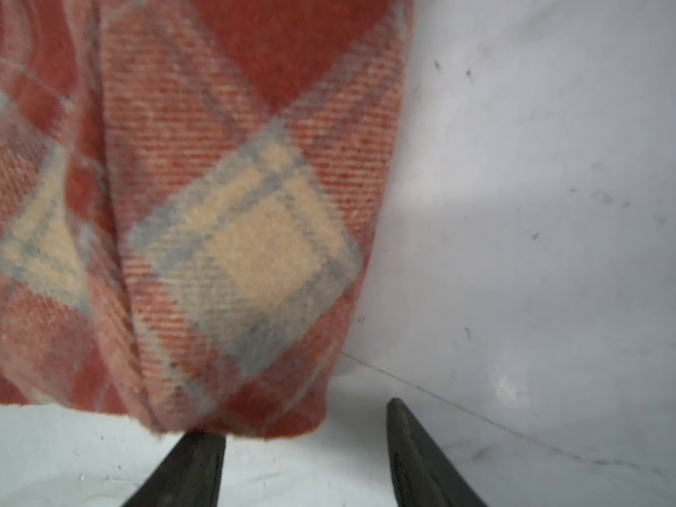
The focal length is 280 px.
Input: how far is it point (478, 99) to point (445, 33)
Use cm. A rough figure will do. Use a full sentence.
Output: The segment joining point (478, 99) and point (445, 33) has a length of 2 centimetres.
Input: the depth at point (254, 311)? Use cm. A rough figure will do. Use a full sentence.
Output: The distance from the camera to point (254, 311) is 7 centimetres.
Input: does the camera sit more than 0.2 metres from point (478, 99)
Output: No.
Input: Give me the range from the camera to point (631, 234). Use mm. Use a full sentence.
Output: The distance from the camera to point (631, 234) is 81 millimetres.
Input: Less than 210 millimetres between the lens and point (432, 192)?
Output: Yes.
